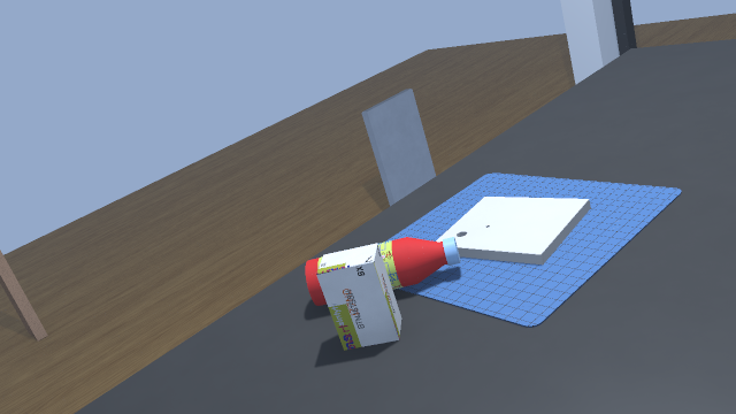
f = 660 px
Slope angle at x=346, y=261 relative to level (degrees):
2°
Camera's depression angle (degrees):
21°
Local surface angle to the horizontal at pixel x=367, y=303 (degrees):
90°
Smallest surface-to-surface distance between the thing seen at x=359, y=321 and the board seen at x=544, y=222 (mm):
125 millimeters
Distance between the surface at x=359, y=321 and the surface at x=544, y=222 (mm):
257 millimeters
